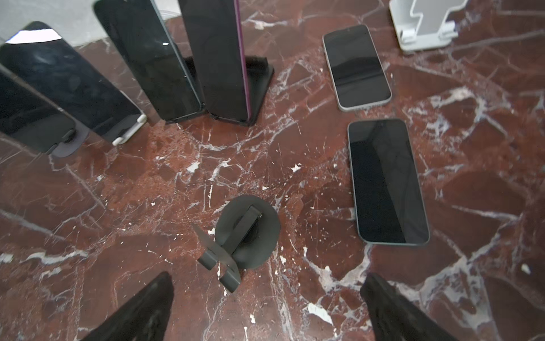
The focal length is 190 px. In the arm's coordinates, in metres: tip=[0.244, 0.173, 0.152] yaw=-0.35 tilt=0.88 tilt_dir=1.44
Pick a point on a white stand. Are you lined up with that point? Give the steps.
White stand: pixel (419, 17)
Spot straight below the gripper: (294, 266)
Offset right in the image ≈ 0.199 m
Offset up in the image ≈ 0.305 m
Image right, in the arm's axes = (cos(yaw), sin(yaw)) = (cos(-0.35), sin(-0.35)) = (0.939, -0.343)
Image up, in the arm's axes = (-sin(yaw), cos(yaw)) = (0.343, 0.939)
Move = offset right · image right + offset up · image up = 0.199 · (0.939, -0.343) + 0.305 · (0.343, 0.939) = (0.291, 0.218) m
Goal = tip + move = (0.244, 0.173) + (0.291, 0.218) = (0.535, 0.391) m
Distance to move = √(0.291² + 0.218²) = 0.364 m
Lined up (within 0.02 m)? 0.364 ≥ 0.02, so no
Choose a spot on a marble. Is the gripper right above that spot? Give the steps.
Marble: pixel (99, 211)
Spot straight below the gripper: (294, 266)
Offset right in the image ≈ -0.302 m
Offset up in the image ≈ 0.073 m
Image right, in the arm's axes = (cos(yaw), sin(yaw)) = (cos(-0.35), sin(-0.35)) = (0.939, -0.343)
Image up, in the arm's axes = (-sin(yaw), cos(yaw)) = (0.343, 0.939)
Move = offset right · image right + offset up · image up = -0.302 · (0.939, -0.343) + 0.073 · (0.343, 0.939) = (-0.259, 0.172) m
Goal = tip + move = (0.244, 0.173) + (-0.259, 0.172) = (-0.015, 0.345) m
Distance to move = √((-0.259)² + 0.172²) = 0.311 m
Lined up (within 0.02 m)? 0.311 ≥ 0.02, so no
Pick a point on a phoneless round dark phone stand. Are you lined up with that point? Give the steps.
Phoneless round dark phone stand: pixel (243, 246)
Spot straight below the gripper: (294, 266)
Offset right in the image ≈ -0.062 m
Offset up in the image ≈ 0.021 m
Image right, in the arm's axes = (cos(yaw), sin(yaw)) = (cos(-0.35), sin(-0.35)) = (0.939, -0.343)
Image up, in the arm's axes = (-sin(yaw), cos(yaw)) = (0.343, 0.939)
Move = offset right · image right + offset up · image up = -0.062 · (0.939, -0.343) + 0.021 · (0.343, 0.939) = (-0.051, 0.041) m
Goal = tip + move = (0.244, 0.173) + (-0.051, 0.041) = (0.193, 0.214) m
Distance to move = √((-0.051)² + 0.041²) = 0.065 m
Lined up (within 0.02 m)? 0.065 ≥ 0.02, so no
